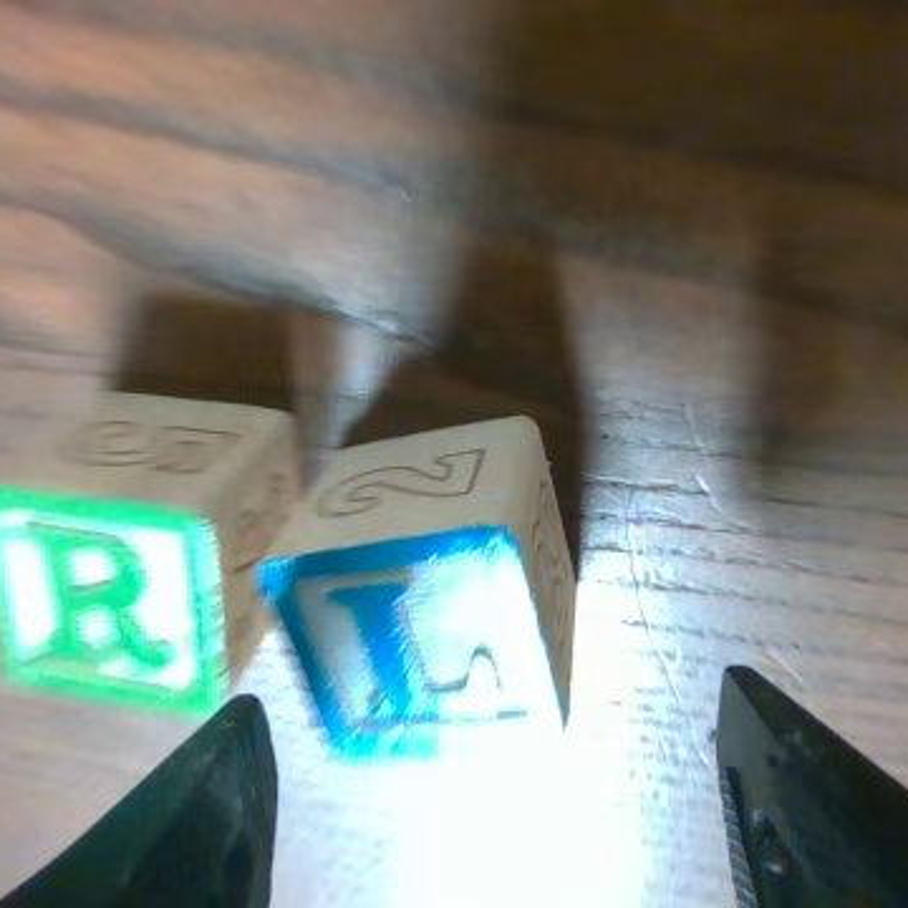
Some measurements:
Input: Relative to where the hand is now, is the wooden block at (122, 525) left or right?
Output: left
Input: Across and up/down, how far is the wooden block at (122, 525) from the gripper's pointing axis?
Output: left: 3.9 cm; up: 2.5 cm
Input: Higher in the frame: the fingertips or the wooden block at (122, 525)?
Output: the wooden block at (122, 525)
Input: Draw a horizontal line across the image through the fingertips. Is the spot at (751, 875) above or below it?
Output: below
